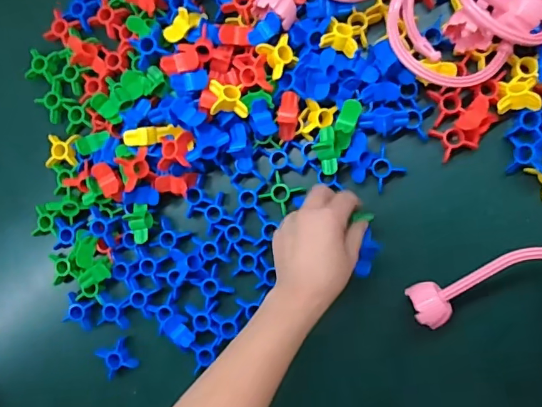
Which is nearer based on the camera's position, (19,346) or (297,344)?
(297,344)

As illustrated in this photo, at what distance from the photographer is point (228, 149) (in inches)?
21.73

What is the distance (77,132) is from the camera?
2.049ft

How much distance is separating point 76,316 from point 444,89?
0.53 metres

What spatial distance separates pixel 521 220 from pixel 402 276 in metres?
0.15

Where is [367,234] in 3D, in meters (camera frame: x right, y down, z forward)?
(0.105, 0.034, 0.508)

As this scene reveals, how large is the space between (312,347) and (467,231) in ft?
0.78

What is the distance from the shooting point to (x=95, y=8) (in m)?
0.62

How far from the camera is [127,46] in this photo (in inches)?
23.71

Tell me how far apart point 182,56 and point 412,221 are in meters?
0.33

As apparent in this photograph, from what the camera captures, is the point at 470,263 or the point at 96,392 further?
the point at 96,392

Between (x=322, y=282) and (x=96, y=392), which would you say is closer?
(x=322, y=282)

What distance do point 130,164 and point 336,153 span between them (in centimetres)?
23.6

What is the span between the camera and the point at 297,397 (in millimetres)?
585

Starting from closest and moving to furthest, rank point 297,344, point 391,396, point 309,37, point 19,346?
1. point 297,344
2. point 309,37
3. point 391,396
4. point 19,346

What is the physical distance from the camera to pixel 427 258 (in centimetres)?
57.5

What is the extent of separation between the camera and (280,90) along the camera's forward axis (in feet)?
1.76

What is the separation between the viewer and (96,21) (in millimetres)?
618

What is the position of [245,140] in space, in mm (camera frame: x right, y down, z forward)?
(-30, -73, 552)

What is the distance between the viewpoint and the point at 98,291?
1.995ft

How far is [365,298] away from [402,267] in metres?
0.06

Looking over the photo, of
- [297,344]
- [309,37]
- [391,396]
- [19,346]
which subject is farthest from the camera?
[19,346]

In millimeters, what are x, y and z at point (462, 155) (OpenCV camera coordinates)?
(223, -56, 541)
